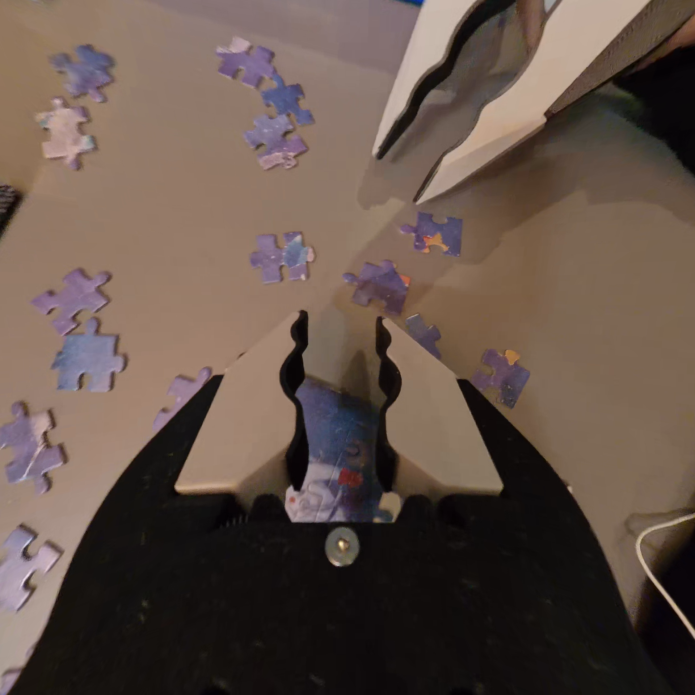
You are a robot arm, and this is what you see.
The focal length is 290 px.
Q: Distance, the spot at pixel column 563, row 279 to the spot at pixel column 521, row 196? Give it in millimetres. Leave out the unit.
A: 64
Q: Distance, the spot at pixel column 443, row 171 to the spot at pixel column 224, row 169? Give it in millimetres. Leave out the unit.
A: 135
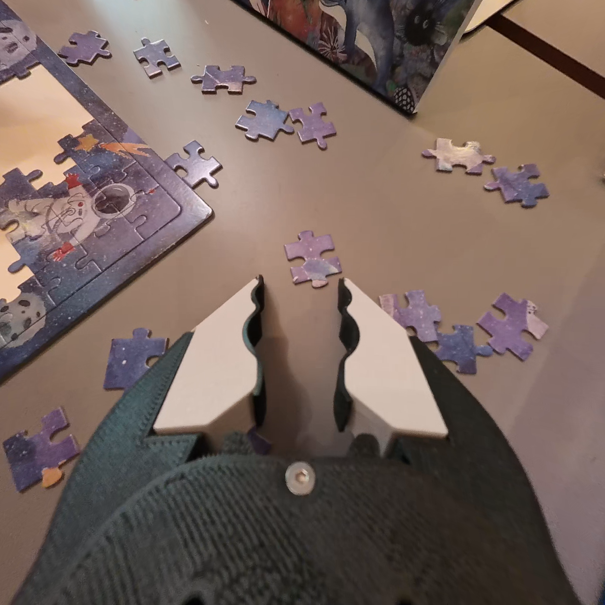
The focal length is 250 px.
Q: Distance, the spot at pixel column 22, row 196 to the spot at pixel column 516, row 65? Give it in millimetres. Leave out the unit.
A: 382
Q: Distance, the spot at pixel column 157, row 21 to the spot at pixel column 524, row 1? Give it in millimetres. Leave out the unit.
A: 321
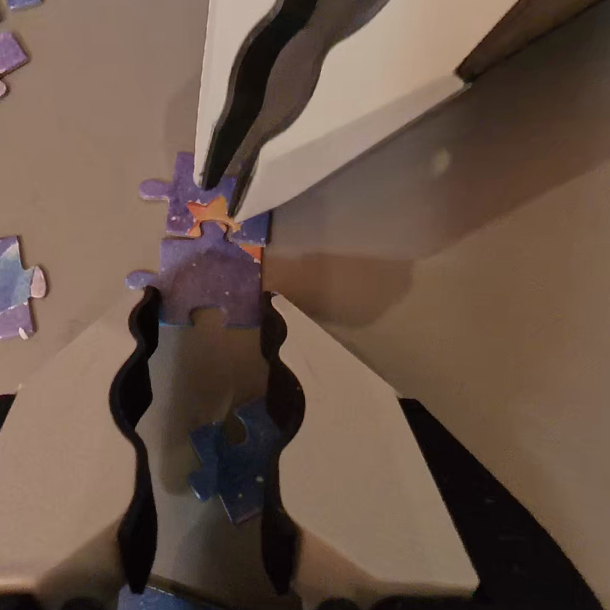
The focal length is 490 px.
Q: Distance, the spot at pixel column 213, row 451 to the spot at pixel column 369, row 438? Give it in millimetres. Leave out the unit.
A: 71
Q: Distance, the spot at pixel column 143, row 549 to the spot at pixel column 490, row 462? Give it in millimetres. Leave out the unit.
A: 125
